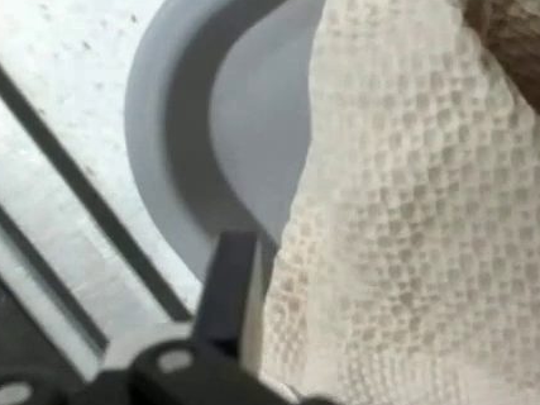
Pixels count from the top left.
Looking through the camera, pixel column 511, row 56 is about 230 millimetres away.
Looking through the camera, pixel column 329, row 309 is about 234 millimetres away.
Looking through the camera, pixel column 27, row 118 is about 283 millimetres away.
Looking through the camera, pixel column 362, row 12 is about 211 millimetres away.
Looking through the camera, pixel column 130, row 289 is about 299 millimetres away.
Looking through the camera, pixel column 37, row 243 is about 300 millimetres away.
